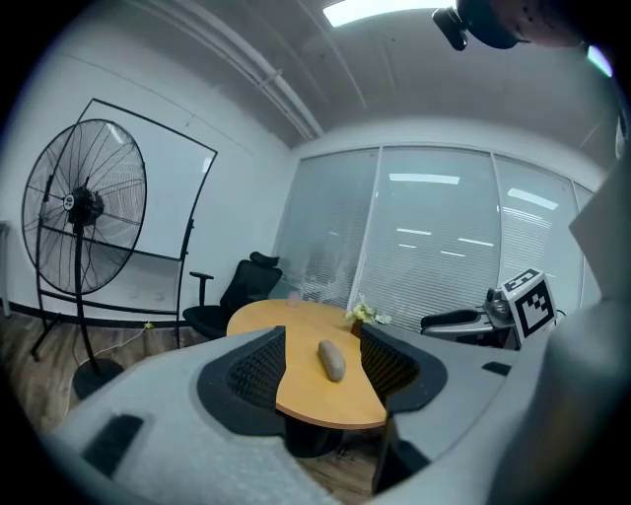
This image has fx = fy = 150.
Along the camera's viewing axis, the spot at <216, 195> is 125.7 centimetres out.
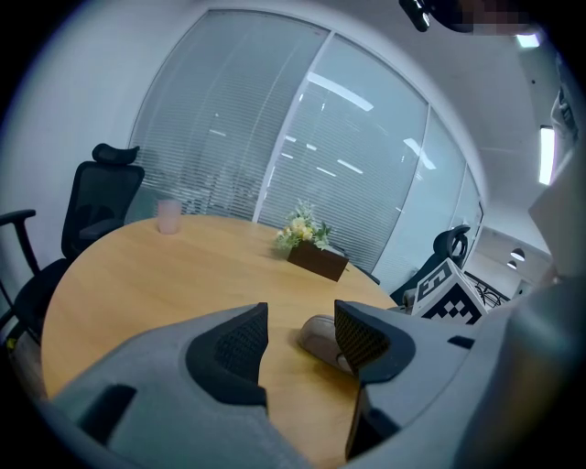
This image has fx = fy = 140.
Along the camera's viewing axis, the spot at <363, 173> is 82.6 centimetres out.
